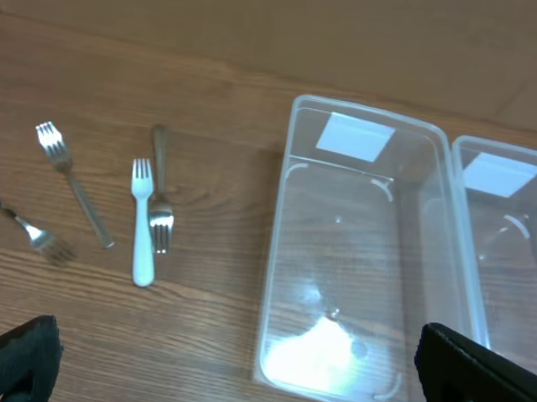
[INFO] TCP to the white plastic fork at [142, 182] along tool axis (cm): 34
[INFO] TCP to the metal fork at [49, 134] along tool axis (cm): 38
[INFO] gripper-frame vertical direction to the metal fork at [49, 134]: down
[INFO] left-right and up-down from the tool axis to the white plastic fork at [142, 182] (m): left 0.12, then down 0.10
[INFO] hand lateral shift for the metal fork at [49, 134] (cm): left 24
